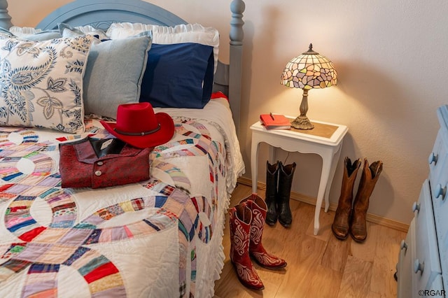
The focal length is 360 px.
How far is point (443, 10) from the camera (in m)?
1.686
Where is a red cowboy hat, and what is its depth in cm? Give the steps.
Location: (141, 125)
Endpoints: (101, 120), (173, 130)
Apparent size = sqrt((173 - 101)^2 + (130 - 120)^2) = 73 px
True size: about 31.7 cm
Depth = focal length * true size / apparent size = 360 * 31.7 / 73 = 156.3 cm
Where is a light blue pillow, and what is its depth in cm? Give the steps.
Location: (113, 72)
Endpoints: (95, 114), (142, 32)
Apparent size = sqrt((142 - 95)^2 + (114 - 32)^2) = 95 px
True size: about 46.3 cm
Depth = focal length * true size / apparent size = 360 * 46.3 / 95 = 175.5 cm
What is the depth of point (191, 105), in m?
1.953
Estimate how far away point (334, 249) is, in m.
1.959
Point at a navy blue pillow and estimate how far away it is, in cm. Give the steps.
Location: (178, 75)
Endpoints: (141, 93), (213, 60)
Apparent size = sqrt((213 - 141)^2 + (93 - 60)^2) = 79 px
True size: about 42.8 cm
Depth = focal length * true size / apparent size = 360 * 42.8 / 79 = 195.0 cm
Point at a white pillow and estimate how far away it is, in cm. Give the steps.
Location: (170, 33)
Endpoints: (108, 28), (218, 39)
Apparent size = sqrt((218 - 108)^2 + (39 - 28)^2) = 111 px
True size: about 62.2 cm
Depth = focal length * true size / apparent size = 360 * 62.2 / 111 = 201.7 cm
